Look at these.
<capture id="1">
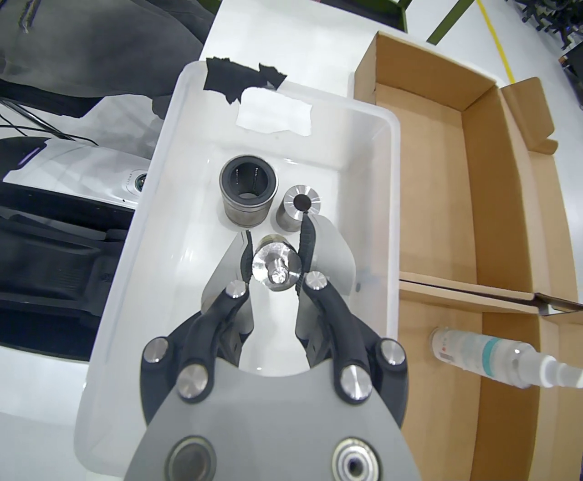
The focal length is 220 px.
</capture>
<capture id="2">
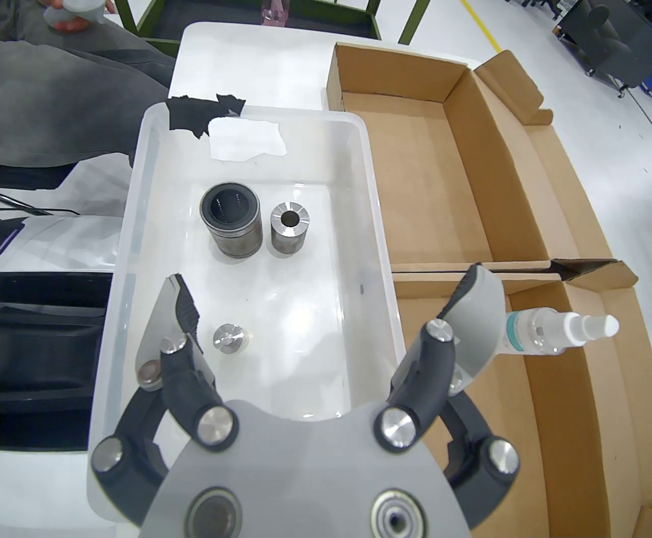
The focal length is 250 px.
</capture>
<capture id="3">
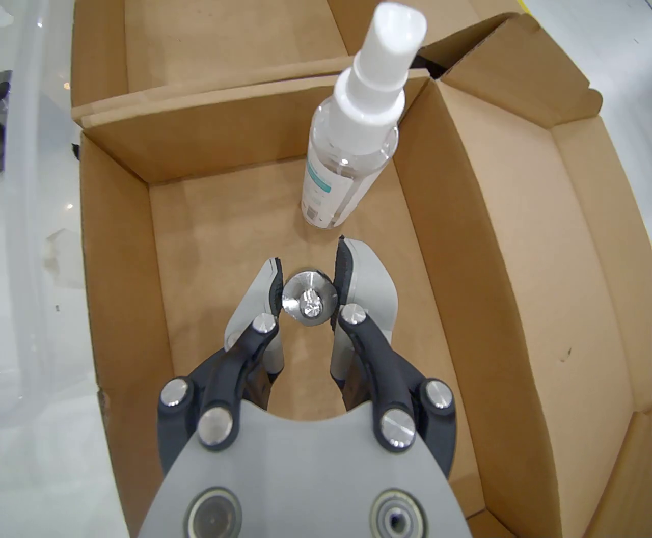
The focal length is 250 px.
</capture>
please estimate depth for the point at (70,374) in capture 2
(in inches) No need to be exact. 18 in
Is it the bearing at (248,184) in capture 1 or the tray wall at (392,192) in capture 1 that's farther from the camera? the bearing
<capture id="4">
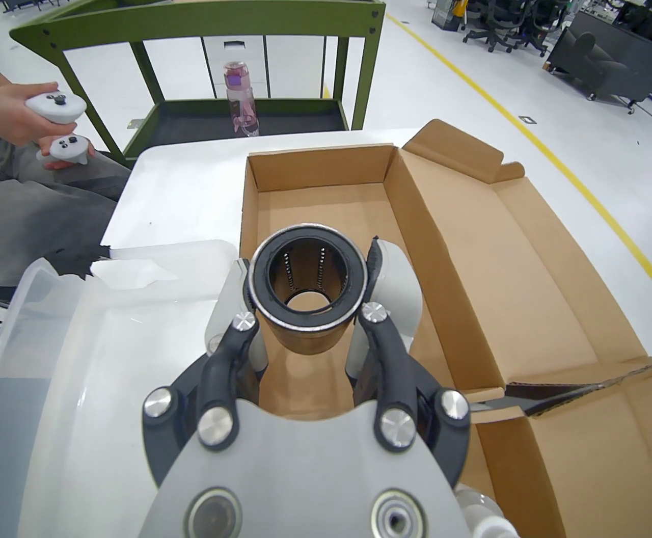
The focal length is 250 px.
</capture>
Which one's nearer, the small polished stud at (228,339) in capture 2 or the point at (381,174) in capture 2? the small polished stud at (228,339) in capture 2
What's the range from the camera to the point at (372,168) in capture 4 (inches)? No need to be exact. 15 in
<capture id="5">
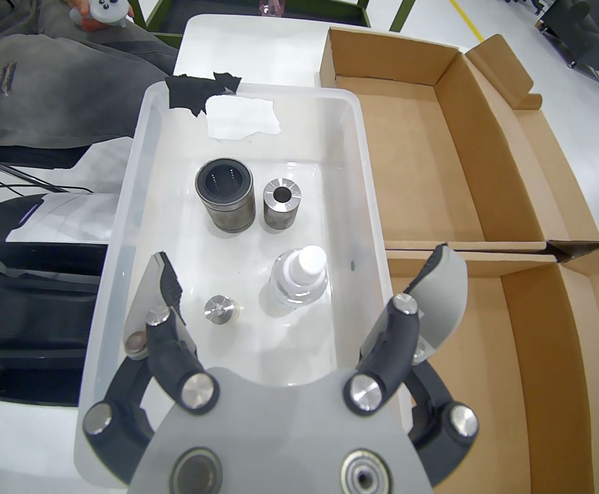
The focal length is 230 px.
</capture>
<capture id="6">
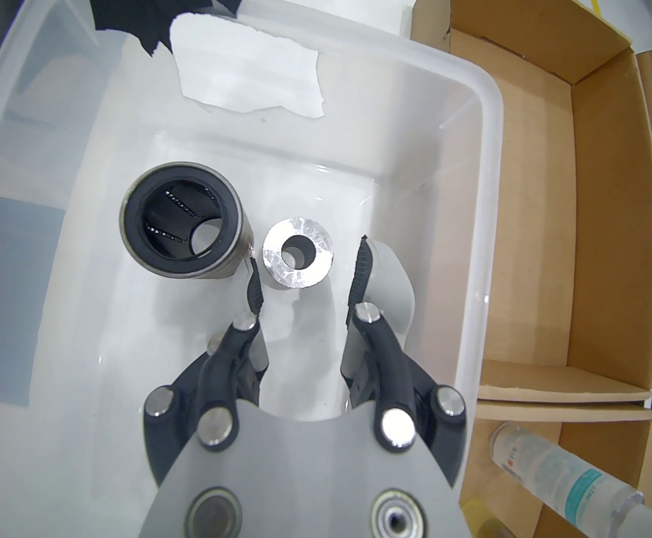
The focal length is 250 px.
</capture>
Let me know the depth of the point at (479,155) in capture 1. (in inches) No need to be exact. 13 in
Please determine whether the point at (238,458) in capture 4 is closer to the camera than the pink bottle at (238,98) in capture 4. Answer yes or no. yes
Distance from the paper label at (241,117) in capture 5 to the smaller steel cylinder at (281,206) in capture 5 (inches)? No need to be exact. 4 in
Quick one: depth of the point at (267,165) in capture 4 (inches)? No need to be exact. 14 in
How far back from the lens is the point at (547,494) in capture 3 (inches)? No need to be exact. 5 in
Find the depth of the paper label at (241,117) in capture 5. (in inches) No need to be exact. 9 in
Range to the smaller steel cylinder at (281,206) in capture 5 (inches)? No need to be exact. 9 in
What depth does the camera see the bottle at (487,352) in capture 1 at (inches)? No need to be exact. 7 in
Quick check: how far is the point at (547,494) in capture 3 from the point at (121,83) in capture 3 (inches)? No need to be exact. 17 in
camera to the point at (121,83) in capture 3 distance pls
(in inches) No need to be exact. 8 in
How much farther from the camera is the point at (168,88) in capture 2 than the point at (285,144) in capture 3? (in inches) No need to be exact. 9 in
